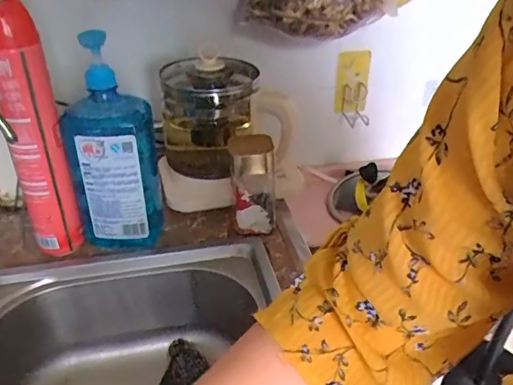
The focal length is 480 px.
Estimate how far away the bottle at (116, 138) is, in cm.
61.9
